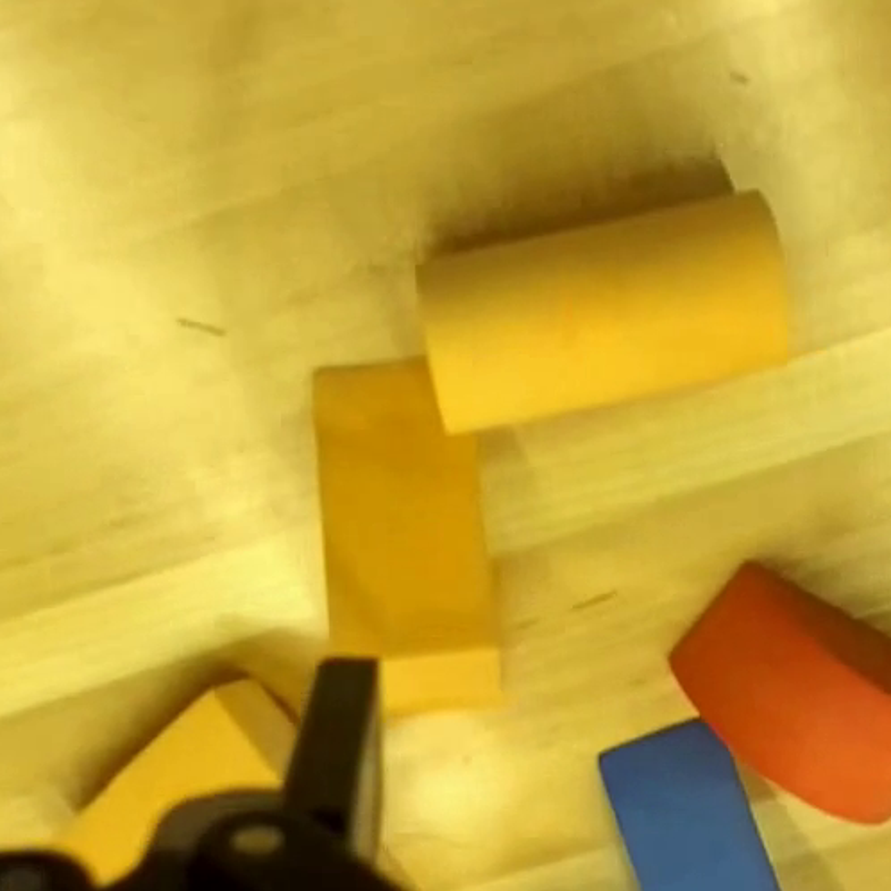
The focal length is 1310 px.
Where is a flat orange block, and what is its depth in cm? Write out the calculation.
Position in the image: (405, 532)
Endpoints: (390, 363), (421, 713)
Apparent size = sqrt((421 - 390)^2 + (713 - 363)^2) = 351 px
Physical size: about 8.1 cm
Depth = focal length * physical size / apparent size = 1310 * 8.1 / 351 = 30.2 cm
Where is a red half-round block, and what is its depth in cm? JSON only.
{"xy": [823, 691], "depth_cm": 32.0}
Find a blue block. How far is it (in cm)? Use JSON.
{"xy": [709, 872], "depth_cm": 36.5}
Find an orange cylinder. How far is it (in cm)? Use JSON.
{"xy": [603, 310], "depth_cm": 26.6}
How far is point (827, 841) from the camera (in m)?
0.39
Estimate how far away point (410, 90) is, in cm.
27.8
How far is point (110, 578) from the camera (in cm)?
33.1
